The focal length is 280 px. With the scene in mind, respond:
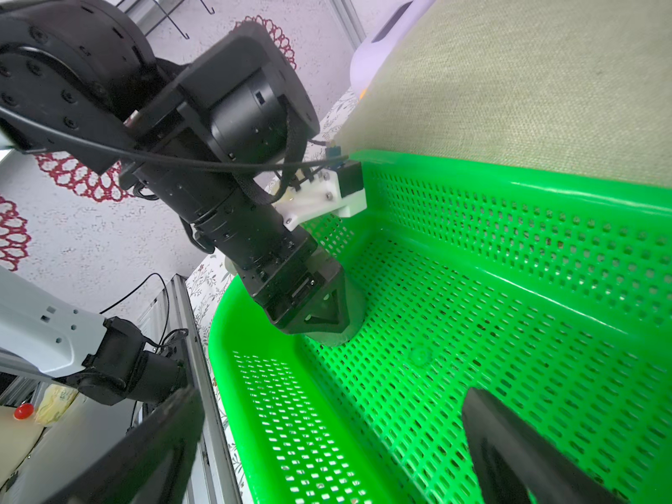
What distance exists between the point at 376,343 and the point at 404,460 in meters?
0.096

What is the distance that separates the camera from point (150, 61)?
0.153 m

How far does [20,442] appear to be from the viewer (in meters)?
0.646

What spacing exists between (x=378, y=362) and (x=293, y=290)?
12.4 cm

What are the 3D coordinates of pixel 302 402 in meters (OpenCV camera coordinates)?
(-0.032, 0.135, 0.274)

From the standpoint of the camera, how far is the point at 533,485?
0.068 meters

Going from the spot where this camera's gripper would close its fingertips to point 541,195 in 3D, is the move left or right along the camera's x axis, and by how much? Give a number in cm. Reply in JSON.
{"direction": "right", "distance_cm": 13.7}

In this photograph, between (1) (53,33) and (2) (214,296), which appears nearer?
(1) (53,33)

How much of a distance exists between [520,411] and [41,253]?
0.814 meters

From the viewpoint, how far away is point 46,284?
58.1 cm

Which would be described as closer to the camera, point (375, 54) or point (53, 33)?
point (53, 33)

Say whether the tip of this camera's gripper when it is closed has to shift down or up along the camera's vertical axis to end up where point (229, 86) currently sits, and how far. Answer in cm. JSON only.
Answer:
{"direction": "up", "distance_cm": 13.7}

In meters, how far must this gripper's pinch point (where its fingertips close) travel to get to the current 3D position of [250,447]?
0.140

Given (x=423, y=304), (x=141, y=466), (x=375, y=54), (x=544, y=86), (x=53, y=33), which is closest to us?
(x=141, y=466)

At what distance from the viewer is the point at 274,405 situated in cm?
24.6

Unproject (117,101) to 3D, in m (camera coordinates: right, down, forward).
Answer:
(-0.117, -0.075, 0.147)

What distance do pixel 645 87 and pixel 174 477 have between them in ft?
0.925

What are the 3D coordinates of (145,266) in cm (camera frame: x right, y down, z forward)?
(-45.7, 3.2, 66.9)

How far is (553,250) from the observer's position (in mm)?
204

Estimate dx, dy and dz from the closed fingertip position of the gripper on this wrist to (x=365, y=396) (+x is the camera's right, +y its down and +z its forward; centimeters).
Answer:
(2.9, 8.1, 17.8)

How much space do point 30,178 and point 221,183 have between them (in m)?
0.593

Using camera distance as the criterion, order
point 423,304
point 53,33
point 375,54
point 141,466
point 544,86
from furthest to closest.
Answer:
point 375,54 > point 423,304 > point 544,86 > point 53,33 > point 141,466

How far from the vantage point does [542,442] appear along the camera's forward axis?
7.1 cm

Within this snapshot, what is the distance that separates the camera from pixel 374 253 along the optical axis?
0.365 m

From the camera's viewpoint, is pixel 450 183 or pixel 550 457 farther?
pixel 450 183

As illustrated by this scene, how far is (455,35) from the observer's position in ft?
0.883

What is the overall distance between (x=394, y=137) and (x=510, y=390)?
9.12 inches
